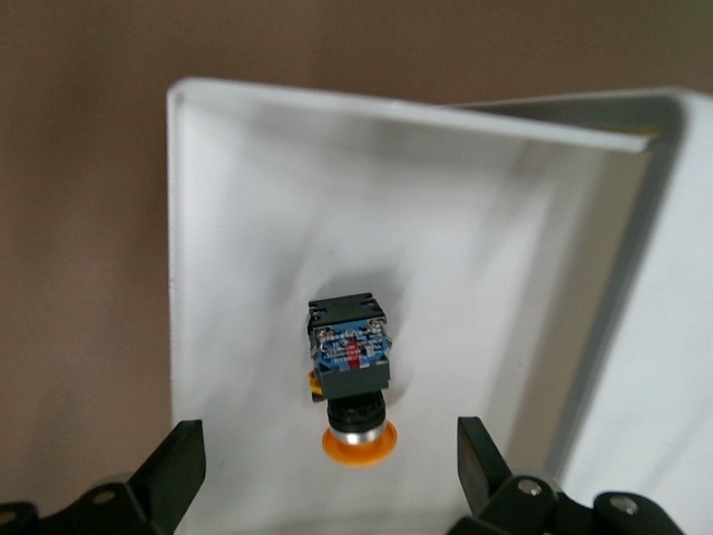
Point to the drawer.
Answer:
[245, 201]

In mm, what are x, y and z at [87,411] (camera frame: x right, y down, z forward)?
(-283, 148, 444)

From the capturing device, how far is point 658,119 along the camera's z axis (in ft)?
0.514

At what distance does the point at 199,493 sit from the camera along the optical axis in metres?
0.247

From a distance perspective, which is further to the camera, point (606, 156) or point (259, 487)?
point (259, 487)

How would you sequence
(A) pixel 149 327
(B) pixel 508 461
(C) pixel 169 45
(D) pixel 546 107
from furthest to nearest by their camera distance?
(A) pixel 149 327
(C) pixel 169 45
(B) pixel 508 461
(D) pixel 546 107

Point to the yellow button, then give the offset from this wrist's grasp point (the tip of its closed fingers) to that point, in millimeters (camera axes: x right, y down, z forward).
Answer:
[351,368], offset (7, -16, 27)

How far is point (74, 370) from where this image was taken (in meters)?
0.424

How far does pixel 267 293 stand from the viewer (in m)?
0.206

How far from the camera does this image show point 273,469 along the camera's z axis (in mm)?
250

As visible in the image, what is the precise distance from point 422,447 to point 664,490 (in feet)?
0.411

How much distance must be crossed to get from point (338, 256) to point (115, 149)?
267mm

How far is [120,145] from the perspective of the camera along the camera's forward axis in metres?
0.362

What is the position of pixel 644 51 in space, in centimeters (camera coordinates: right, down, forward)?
(28.5, -21.7, 42.6)

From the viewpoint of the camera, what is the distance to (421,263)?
0.701 ft

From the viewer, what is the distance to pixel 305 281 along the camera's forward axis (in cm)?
20.8

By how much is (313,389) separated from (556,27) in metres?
0.399

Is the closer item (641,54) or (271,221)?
(271,221)

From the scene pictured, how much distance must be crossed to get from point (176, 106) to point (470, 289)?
0.158 meters
